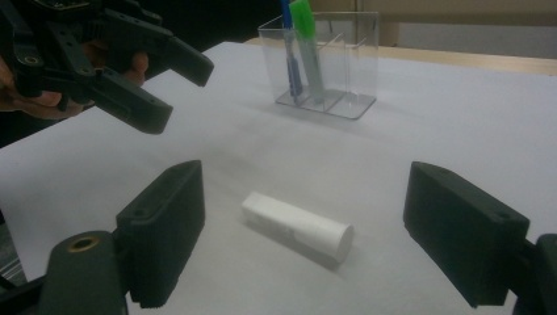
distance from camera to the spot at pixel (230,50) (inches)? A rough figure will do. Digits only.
24
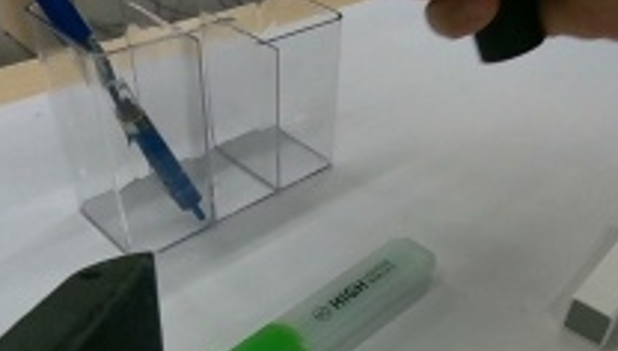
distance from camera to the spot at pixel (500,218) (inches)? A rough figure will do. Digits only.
13
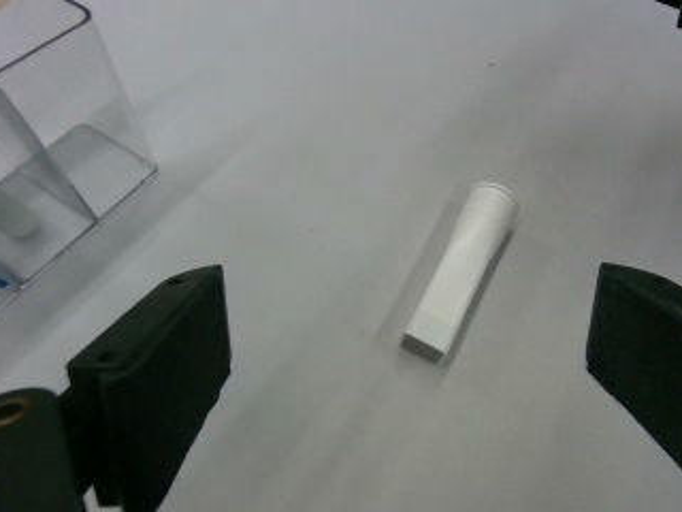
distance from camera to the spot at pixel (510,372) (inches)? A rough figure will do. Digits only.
8
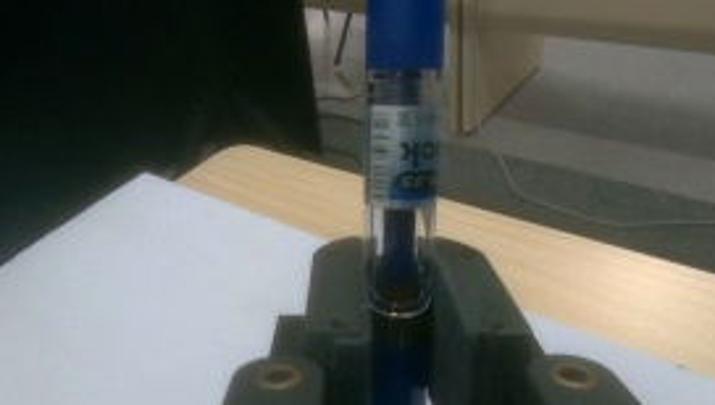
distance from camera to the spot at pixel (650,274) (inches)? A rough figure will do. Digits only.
14
